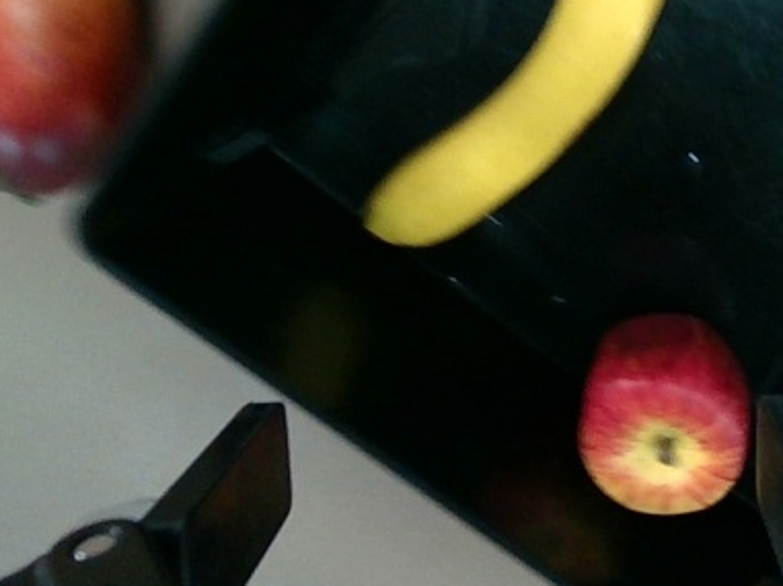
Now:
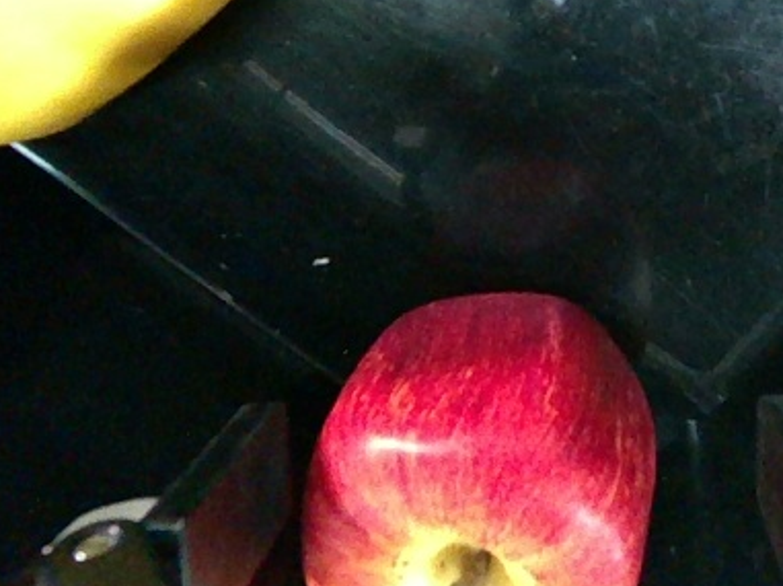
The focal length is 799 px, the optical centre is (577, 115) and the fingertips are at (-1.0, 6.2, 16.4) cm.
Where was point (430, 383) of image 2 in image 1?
[645, 355]
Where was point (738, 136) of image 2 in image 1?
out of view
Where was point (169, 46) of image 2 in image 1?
[508, 197]
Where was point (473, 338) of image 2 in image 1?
[658, 335]
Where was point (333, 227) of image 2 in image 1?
[565, 281]
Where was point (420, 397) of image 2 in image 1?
[641, 361]
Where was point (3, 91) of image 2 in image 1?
[435, 221]
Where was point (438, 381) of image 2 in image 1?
[648, 354]
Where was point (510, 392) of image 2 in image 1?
[684, 359]
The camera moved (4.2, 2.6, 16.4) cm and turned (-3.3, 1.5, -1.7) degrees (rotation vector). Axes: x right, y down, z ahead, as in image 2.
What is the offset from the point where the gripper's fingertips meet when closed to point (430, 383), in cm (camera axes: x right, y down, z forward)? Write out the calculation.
Same point in image 1: (645, 355)
Lens distortion: small
Corrected for the turn = (645, 355) rotated by (3.3, -1.5, 1.7) degrees = (617, 307)
Shift in x = 617 − 430 = 187 px
Pixels from centre = 617 − 577 = 40 px
Depth = (focal length × move right − pixels from centre × move ahead) / shift = (799 × 4.2 − 40 × 16.4) / 187 = (3355.8 − 656) / 187 = 2699.8 / 187 = 14.4 cm
Right of the camera = (x − centre x) × depth / focal length = (430 − 577) × 14.4 / 799 = -2.6 cm
Down from the camera = (y − centre y) × depth / focal length = (383 − 115) × 14.4 / 799 = 4.8 cm
Offset = (right, down, depth) − fingertips = (-2.6, 4.8, 14.4) − (-1.0, 6.2, 16.4) = (-1.6, -1.4, -2.0) cm
Is that point where the fingertips would close? maybe
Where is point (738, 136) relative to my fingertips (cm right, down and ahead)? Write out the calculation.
Same point in image 1: out of view, so can't triangulate
Depth ≈ 17.6 cm
Right of the camera = (x − centre x) × depth / focal length = (738 − 577) × 17.6 / 799 = 3.5 cm
Down from the camera = (y − centre y) × depth / focal length = (136 − 115) × 17.6 / 799 = 0.5 cm
Offset = (right, down, depth) − fingertips = (3.5, 0.5, 17.6) − (-1.0, 6.2, 16.4) = (4.5, -5.7, 1.2) cm
Is that point where the fingertips would close? no
